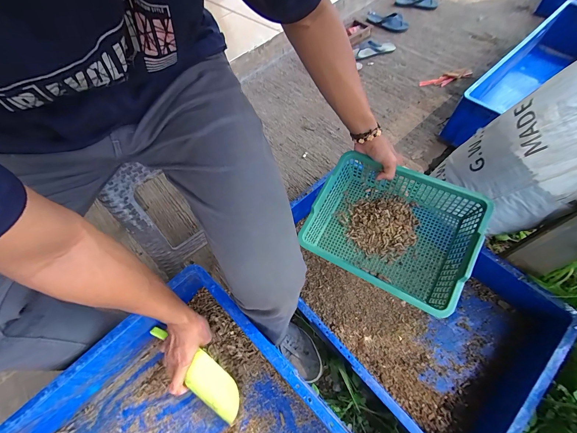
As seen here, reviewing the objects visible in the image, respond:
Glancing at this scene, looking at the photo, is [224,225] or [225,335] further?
[225,335]

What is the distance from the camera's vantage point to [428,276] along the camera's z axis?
52.0 centimetres

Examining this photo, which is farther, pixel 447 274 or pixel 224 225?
pixel 447 274

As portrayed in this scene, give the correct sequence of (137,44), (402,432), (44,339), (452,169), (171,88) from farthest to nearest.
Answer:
(452,169) → (402,432) → (44,339) → (171,88) → (137,44)

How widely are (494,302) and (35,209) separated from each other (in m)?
0.965

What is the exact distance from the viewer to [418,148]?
1044 mm

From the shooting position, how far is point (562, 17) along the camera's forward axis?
1.261 metres

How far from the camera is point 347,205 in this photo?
1.959 feet

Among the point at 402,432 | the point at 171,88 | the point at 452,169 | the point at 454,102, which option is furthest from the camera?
the point at 454,102

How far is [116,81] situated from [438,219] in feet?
1.904

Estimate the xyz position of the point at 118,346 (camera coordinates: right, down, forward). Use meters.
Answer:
(-0.317, 0.241, 0.490)

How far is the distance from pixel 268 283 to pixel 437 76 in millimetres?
1414

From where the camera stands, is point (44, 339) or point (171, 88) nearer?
point (171, 88)

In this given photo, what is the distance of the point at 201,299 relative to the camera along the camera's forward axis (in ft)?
1.888

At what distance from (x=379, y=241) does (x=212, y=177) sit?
0.374 metres

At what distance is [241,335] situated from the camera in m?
0.540

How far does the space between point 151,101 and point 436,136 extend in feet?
3.546

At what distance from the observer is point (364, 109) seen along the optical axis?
469 millimetres

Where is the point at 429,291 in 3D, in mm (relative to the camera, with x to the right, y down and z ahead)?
(273, 144, 510)

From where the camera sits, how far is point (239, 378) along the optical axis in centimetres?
51.8

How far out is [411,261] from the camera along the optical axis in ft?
1.743

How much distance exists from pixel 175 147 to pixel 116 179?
20.8 centimetres

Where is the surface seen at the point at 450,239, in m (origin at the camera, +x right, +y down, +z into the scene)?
(0.330, 0.048, 0.535)
